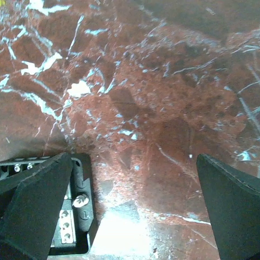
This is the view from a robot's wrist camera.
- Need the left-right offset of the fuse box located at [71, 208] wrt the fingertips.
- 5.0 centimeters left
